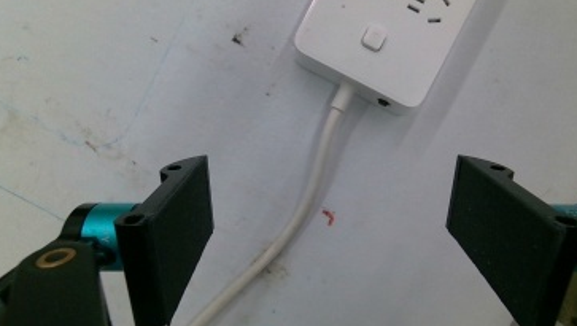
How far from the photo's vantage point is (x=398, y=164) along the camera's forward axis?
23.2 cm

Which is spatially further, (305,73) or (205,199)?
(305,73)

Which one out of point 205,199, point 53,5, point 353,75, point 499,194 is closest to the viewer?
point 499,194

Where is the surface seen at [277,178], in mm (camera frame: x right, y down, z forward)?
(-7, 11, 237)

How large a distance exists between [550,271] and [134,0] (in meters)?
0.275

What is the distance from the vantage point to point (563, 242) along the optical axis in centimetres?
6.6

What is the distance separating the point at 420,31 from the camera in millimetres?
204

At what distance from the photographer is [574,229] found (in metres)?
0.065

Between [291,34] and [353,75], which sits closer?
[353,75]

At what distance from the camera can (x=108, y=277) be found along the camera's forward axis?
0.245 metres

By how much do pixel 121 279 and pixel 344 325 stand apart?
16.0 centimetres

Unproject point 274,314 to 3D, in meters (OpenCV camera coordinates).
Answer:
(-0.010, 0.105, 0.237)

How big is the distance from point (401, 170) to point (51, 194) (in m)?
0.246

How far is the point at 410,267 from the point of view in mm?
231

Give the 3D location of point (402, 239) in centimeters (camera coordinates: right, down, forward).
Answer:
(7.8, 5.2, 23.1)

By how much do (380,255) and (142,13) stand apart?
234 mm

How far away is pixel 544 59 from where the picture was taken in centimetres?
22.6

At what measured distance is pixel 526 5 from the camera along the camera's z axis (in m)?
0.227

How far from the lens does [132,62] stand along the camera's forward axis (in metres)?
0.245

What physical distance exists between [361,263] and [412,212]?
0.049m

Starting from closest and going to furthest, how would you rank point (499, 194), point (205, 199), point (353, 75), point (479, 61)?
point (499, 194)
point (205, 199)
point (353, 75)
point (479, 61)

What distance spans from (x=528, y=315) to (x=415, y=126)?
0.563ft

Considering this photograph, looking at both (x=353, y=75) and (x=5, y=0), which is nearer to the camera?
(x=353, y=75)
